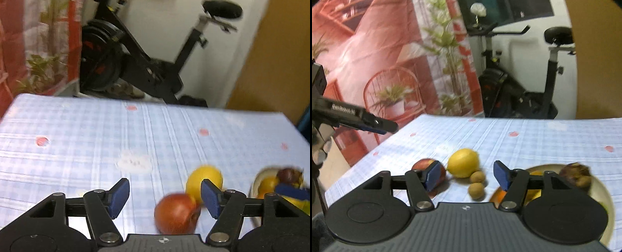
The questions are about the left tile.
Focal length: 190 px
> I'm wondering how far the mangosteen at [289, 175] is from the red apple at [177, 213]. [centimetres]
23.7 cm
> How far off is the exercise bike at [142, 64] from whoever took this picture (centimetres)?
92.9 cm
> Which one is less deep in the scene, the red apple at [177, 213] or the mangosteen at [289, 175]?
The red apple
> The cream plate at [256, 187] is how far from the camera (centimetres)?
29.2 cm
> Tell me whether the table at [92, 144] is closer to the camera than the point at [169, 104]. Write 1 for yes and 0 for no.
1
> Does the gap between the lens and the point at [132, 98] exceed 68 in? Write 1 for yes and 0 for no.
0
